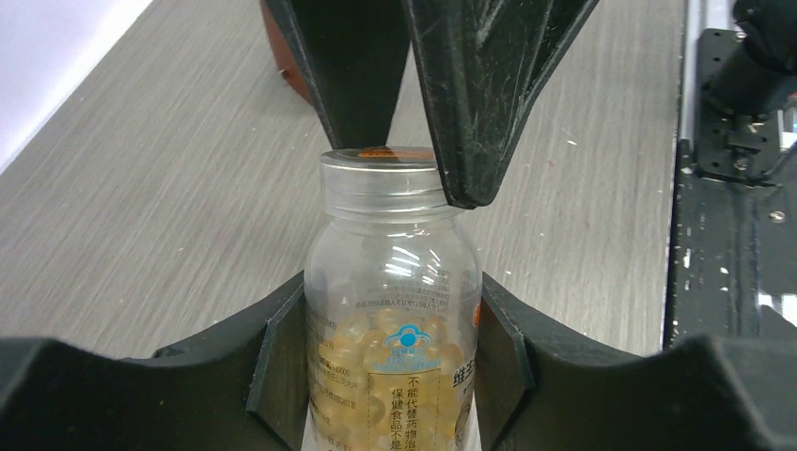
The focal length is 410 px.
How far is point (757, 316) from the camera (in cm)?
32.1
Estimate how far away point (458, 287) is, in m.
0.10
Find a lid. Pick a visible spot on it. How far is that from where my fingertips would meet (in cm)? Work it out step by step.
Where the fingertips would meet: at (389, 276), depth ≈ 14.9 cm
Lid: at (382, 185), depth ≈ 9.3 cm
Ahead = object depth − fingertip depth = 9.3 − 14.9 = -5.6 cm
Right of the fingertips ≈ 0.0 cm
Down from the fingertips ≈ -2.8 cm
Total distance = √(ahead² + right² + down²) = √((-5.6)² + 0.0² + (-2.8)²) = 6.3 cm
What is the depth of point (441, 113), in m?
0.08
